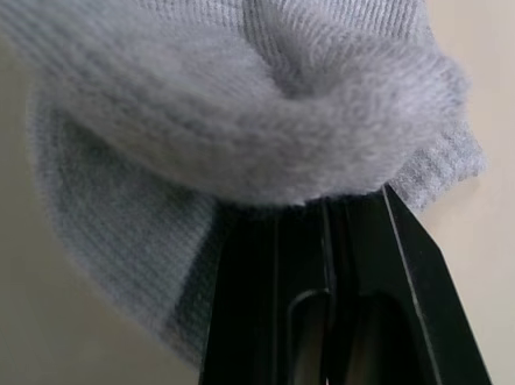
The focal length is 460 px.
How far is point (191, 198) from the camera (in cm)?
7.2
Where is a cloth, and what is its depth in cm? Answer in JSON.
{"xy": [212, 11], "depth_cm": 8.8}
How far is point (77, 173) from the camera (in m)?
0.074
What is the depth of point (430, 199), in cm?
9.6
